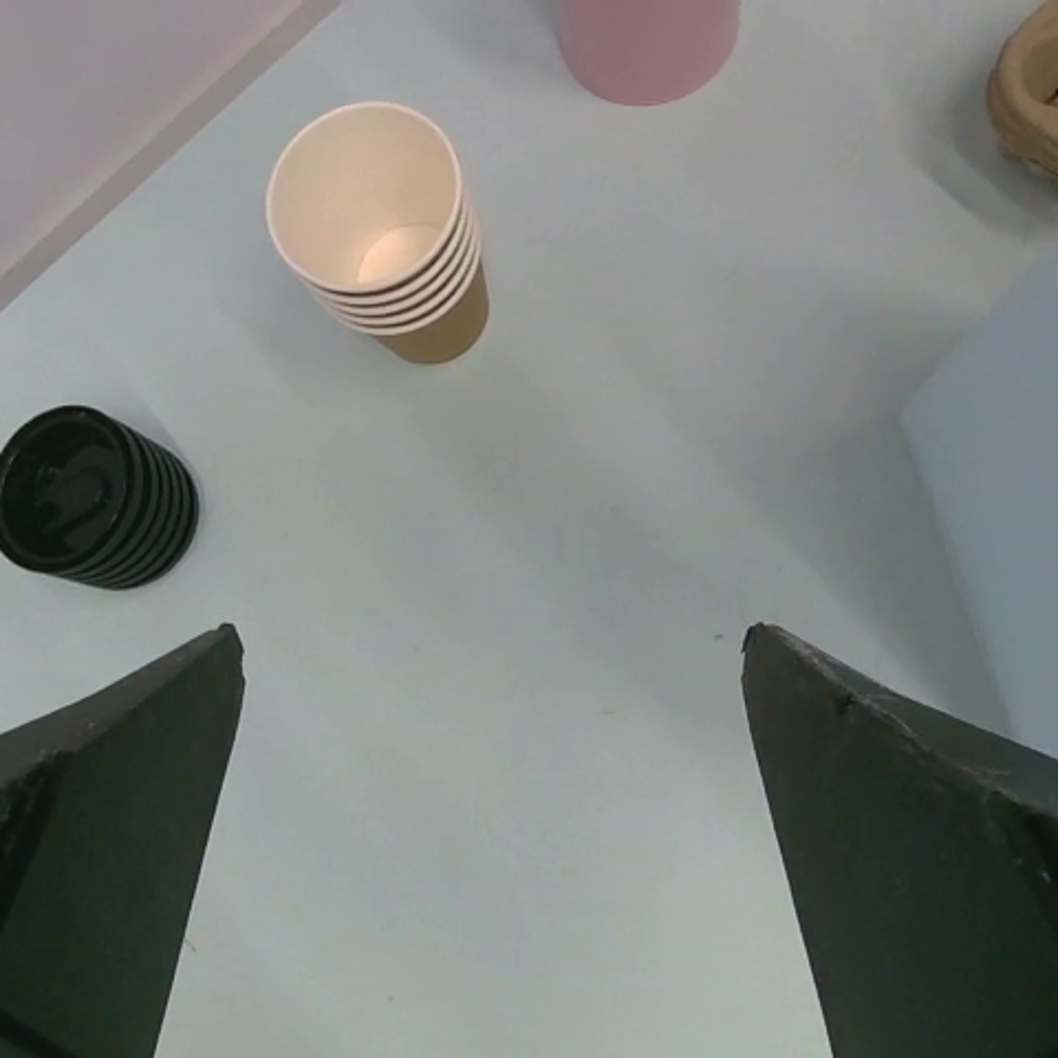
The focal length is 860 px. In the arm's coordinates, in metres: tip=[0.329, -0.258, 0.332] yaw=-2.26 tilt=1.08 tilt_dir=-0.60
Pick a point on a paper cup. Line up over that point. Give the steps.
Paper cup: at (366, 186)
Going straight down, the gripper lands at: (601, 677)
Offset right in the image ≈ -0.101 m
Offset up in the image ≈ 0.236 m
Image right, in the arm's axes = (cos(yaw), sin(yaw)) = (cos(-2.26), sin(-2.26)) = (-0.636, -0.772)
Image up, in the arm's axes = (-sin(yaw), cos(yaw)) = (0.772, -0.636)
Move = offset right * image right + offset up * image up = -0.101 * (-0.636, -0.772) + 0.236 * (0.772, -0.636) = (0.246, -0.072) m
Target = tip + move = (0.329, -0.258) + (0.246, -0.072) = (0.575, -0.330) m
Length of the move = sqrt(0.246^2 + (-0.072)^2) = 0.256 m
Lined up before moving (within 0.02 m)? 0.256 >= 0.02, so no
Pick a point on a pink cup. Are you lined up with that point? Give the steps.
Pink cup: at (640, 54)
Going straight down, the gripper lands at: (601, 677)
Offset right in the image ≈ 0.035 m
Offset up in the image ≈ 0.332 m
Image right, in the arm's axes = (cos(yaw), sin(yaw)) = (cos(-2.26), sin(-2.26)) = (-0.636, -0.772)
Image up, in the arm's axes = (-sin(yaw), cos(yaw)) = (0.772, -0.636)
Move = offset right * image right + offset up * image up = 0.035 * (-0.636, -0.772) + 0.332 * (0.772, -0.636) = (0.234, -0.238) m
Target = tip + move = (0.329, -0.258) + (0.234, -0.238) = (0.563, -0.496) m
Length of the move = sqrt(0.234^2 + (-0.238)^2) = 0.334 m
Lined up (within 0.02 m)? 0.334 >= 0.02, so no
